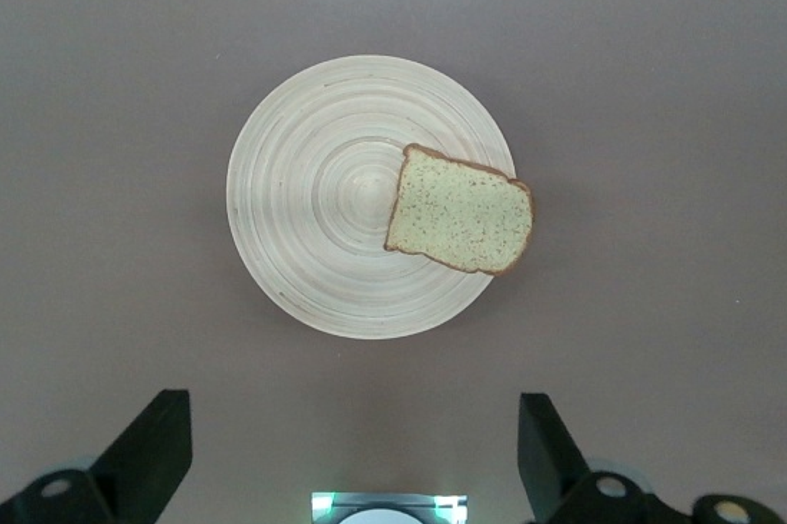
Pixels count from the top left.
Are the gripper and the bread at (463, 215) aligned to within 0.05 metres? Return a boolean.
False
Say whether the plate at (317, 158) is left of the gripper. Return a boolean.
True
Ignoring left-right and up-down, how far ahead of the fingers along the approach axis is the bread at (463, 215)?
About 39.6 centimetres.
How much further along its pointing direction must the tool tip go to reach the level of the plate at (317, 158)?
42.6 centimetres more.
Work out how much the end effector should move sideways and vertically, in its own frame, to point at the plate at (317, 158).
You'd move 6.9 centimetres to the left and 6.3 centimetres up.
